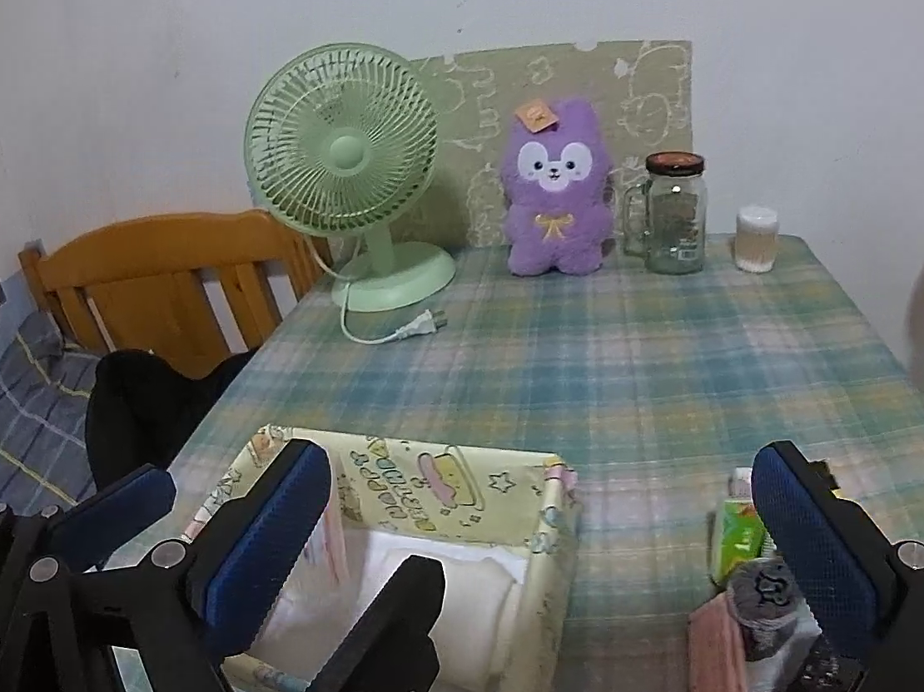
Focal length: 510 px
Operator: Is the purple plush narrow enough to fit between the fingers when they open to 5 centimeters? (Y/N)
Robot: N
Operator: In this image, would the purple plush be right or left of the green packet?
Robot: left
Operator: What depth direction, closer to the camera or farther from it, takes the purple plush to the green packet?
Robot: closer
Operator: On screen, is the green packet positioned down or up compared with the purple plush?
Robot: down
